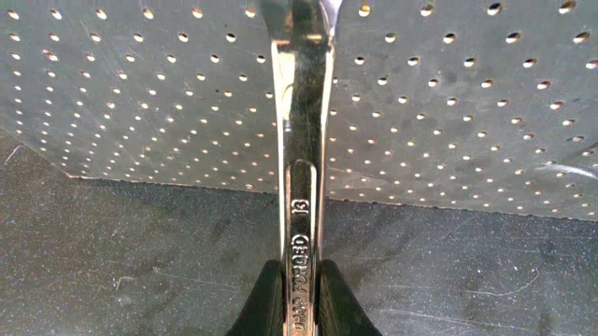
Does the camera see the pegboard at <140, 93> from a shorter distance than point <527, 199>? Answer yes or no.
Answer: Yes.
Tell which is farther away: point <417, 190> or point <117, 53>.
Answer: Point <417, 190>.
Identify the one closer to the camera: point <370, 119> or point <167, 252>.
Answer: Point <370, 119>.
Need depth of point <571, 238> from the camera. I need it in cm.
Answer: 24.7cm.
